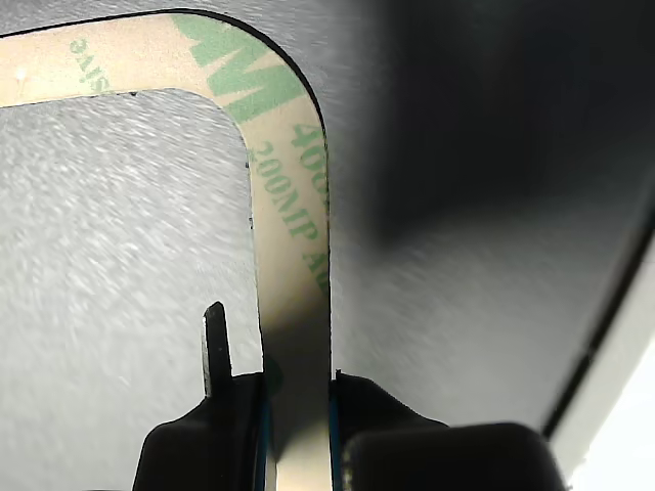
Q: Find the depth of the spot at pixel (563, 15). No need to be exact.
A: 0.12 m, roughly.
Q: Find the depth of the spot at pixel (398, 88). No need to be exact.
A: 0.13 m, roughly.
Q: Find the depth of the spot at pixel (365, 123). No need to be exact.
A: 0.14 m, roughly.
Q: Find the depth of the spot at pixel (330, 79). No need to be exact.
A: 0.13 m, roughly.
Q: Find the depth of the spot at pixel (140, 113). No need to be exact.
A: 0.13 m, roughly.
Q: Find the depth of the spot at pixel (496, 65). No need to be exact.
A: 0.13 m, roughly.
